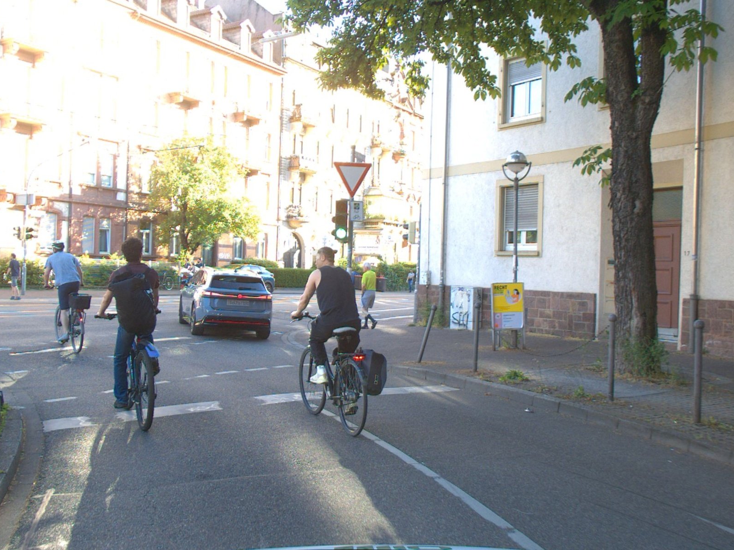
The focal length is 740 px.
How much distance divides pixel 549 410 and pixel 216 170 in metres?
36.9

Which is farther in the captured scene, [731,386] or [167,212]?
[167,212]

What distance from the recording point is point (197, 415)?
25.6ft

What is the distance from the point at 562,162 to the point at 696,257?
13.5 ft

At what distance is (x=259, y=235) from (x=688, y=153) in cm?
3372

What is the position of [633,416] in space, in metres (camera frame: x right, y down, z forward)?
(2.92, 1.49, 8.19)

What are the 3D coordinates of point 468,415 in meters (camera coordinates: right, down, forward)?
(1.15, 1.52, 8.47)

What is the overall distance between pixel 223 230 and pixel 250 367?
33.0 metres

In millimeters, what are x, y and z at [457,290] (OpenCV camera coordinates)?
(2301, 378, 18969)

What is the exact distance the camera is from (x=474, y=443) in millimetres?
6915

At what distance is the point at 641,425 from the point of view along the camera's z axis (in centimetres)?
791

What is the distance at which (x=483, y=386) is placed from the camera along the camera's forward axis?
34.9 ft

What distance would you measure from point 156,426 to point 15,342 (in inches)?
345

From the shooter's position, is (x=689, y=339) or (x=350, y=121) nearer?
(x=689, y=339)

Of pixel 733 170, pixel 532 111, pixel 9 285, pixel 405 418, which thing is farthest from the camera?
pixel 9 285

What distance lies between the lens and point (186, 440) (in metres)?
6.72

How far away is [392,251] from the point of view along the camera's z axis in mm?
68588

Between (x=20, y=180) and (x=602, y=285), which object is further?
(x=20, y=180)

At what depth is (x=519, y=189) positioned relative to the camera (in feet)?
48.3

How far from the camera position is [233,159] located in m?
44.0

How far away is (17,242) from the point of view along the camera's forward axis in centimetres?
3864

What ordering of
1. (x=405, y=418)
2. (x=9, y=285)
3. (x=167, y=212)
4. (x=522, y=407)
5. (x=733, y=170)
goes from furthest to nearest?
1. (x=167, y=212)
2. (x=9, y=285)
3. (x=733, y=170)
4. (x=522, y=407)
5. (x=405, y=418)

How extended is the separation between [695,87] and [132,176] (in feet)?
121
